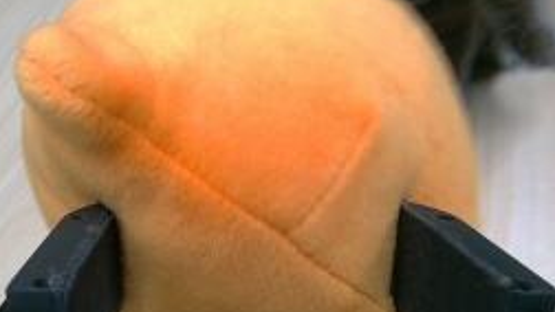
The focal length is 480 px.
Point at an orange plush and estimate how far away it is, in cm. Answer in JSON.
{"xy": [238, 86], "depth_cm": 8.9}
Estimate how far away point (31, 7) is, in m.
0.39
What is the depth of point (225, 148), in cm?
9.9
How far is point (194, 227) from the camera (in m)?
0.09
